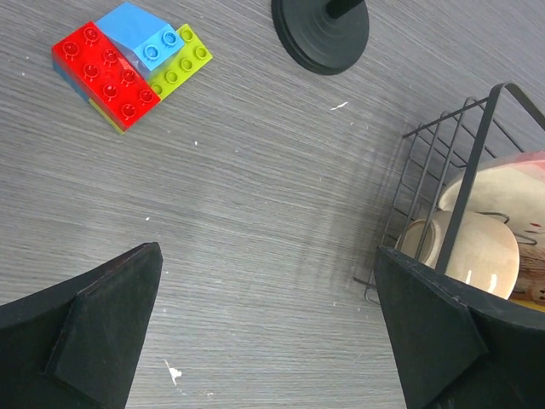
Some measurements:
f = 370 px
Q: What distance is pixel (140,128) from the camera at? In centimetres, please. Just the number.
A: 28.4
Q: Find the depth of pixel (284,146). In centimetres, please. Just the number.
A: 34.8
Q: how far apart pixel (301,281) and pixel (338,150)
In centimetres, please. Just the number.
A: 13.8
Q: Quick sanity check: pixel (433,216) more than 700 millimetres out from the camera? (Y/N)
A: N
